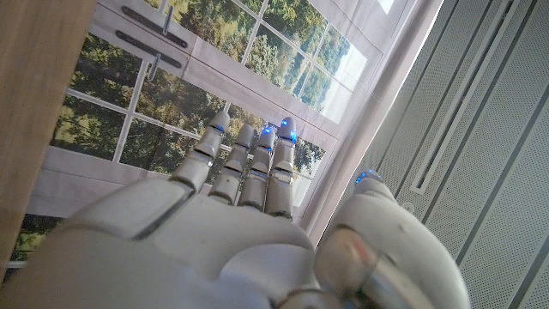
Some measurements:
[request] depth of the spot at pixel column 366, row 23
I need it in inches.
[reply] 25.1 inches
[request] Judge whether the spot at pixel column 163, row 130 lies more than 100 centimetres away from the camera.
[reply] no
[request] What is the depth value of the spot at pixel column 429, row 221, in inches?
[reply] 42.9 inches
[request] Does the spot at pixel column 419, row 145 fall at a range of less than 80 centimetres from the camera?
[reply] no
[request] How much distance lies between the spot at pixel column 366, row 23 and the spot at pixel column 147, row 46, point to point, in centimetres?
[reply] 64.8 centimetres
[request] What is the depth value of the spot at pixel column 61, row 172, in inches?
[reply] 16.4 inches
